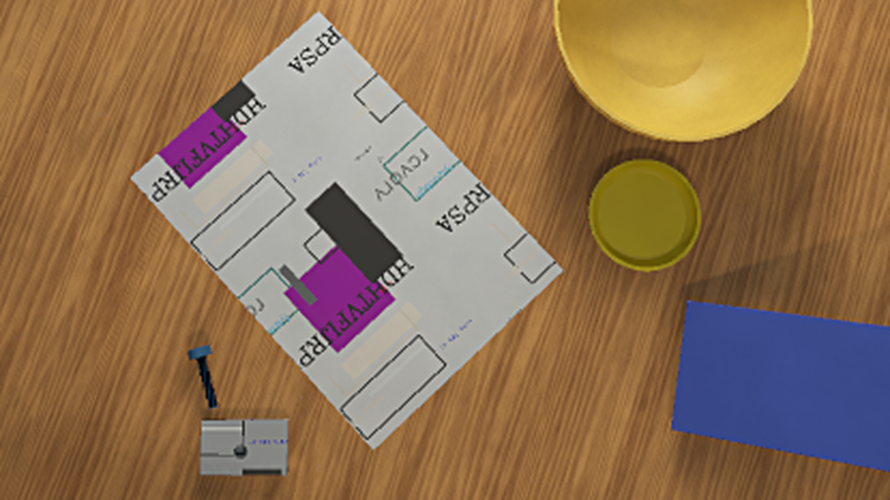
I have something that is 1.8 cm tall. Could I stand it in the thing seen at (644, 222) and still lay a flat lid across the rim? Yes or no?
No.
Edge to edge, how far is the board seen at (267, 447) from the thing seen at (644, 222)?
28.5 cm.
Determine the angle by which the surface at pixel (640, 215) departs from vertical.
90°.
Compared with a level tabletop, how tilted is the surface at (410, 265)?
0°.
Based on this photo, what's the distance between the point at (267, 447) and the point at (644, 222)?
35.3 cm.
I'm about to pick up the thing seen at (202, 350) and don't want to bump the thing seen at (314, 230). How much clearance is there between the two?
4.2 cm.
